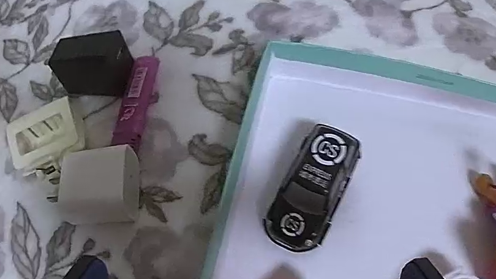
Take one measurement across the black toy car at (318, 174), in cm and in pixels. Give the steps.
Real span: about 6.9 cm
Endpoints: (285, 248), (339, 130)
Span in the image = sqrt((339 - 285)^2 + (248 - 130)^2) = 130 px
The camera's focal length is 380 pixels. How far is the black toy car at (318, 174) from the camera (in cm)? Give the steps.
Depth = focal length * real span / span in the image = 380 * 6.9 / 130 = 20.2 cm
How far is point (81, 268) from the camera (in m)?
0.094
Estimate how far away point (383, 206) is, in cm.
20.9
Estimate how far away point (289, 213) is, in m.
0.191
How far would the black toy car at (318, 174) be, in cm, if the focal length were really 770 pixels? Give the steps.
Depth = focal length * real span / span in the image = 770 * 6.9 / 130 = 40.9 cm
